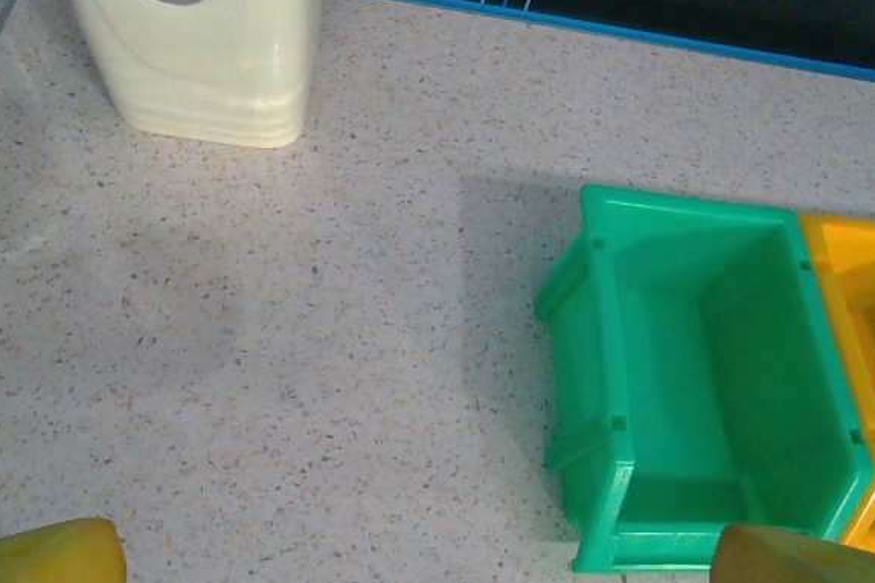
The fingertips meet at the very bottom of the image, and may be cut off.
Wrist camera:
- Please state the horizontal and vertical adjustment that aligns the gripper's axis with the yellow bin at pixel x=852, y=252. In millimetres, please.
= right: 244 and down: 35
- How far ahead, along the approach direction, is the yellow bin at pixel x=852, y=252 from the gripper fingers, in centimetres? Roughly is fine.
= 25
